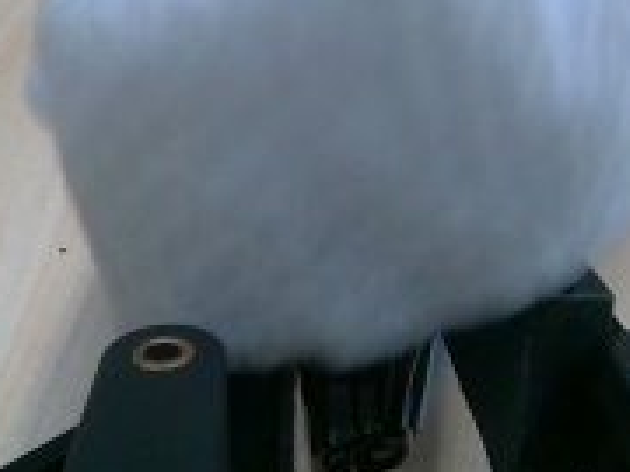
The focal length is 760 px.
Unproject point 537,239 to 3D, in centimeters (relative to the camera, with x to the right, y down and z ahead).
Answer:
(1.9, 0.0, 6.5)

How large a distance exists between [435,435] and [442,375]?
11 mm

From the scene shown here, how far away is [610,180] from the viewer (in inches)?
2.78

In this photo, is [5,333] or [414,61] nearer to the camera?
[414,61]

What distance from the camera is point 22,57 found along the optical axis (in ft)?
0.63

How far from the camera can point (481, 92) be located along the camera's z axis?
6.6 centimetres

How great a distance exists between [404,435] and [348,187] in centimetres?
4.6

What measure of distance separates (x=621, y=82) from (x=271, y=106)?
0.103 feet

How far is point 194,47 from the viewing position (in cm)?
6.6

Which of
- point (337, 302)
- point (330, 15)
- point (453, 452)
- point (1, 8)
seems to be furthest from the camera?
point (1, 8)

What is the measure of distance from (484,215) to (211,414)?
0.03 m

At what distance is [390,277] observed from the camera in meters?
0.07

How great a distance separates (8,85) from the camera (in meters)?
0.18

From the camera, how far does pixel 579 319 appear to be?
2.85 inches

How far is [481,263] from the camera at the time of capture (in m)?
0.07

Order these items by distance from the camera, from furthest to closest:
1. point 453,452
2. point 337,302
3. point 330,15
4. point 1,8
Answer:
point 1,8 > point 453,452 > point 337,302 > point 330,15

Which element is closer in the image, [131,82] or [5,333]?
[131,82]

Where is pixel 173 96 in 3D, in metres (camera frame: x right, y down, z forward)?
(-0.013, -0.013, 0.068)

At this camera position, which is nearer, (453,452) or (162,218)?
(162,218)

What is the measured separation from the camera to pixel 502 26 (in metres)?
0.06

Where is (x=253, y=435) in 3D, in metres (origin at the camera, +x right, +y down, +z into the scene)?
(-0.006, 0.020, 0.078)
